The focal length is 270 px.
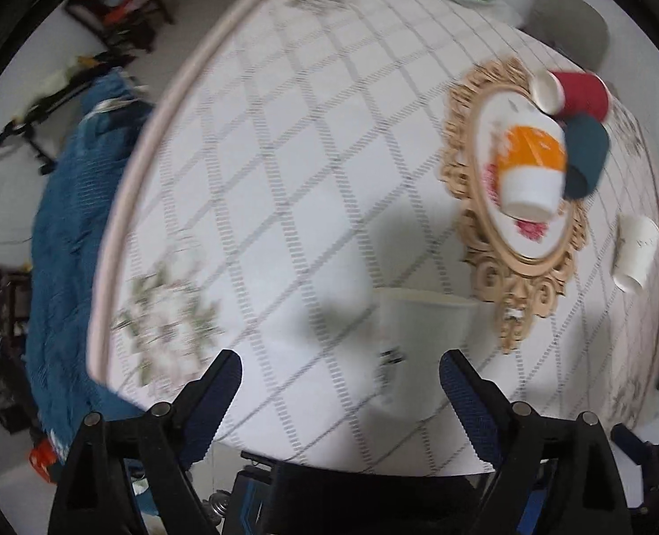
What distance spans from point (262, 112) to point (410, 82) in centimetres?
15.9

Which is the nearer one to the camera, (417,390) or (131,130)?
(417,390)

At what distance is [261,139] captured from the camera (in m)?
0.235

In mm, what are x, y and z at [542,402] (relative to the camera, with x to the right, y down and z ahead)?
(223, 141, 195)

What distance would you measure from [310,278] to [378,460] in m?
0.177

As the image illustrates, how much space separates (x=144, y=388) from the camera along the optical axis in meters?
0.215

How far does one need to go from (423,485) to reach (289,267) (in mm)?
259

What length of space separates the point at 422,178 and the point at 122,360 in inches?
13.95

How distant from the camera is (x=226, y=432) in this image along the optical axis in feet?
0.680

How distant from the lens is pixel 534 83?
0.218 metres

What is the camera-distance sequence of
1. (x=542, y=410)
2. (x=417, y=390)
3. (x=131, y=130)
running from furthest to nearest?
(x=131, y=130) > (x=542, y=410) > (x=417, y=390)

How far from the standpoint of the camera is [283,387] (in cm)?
21.1

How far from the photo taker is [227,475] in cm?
84.3

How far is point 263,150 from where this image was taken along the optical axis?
0.766 feet

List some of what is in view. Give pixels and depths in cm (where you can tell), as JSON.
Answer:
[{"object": "red cup", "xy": [576, 94]}, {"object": "teal cup", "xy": [587, 151]}, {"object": "blue cloth", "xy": [70, 240]}, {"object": "orange-and-white cup", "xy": [531, 174], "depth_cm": 16.4}, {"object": "white paper cup", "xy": [420, 351], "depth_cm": 15.3}]

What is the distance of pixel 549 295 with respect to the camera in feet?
0.681

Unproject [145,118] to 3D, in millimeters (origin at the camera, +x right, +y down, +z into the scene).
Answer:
(-536, -433, 570)

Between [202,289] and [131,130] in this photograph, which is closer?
[202,289]
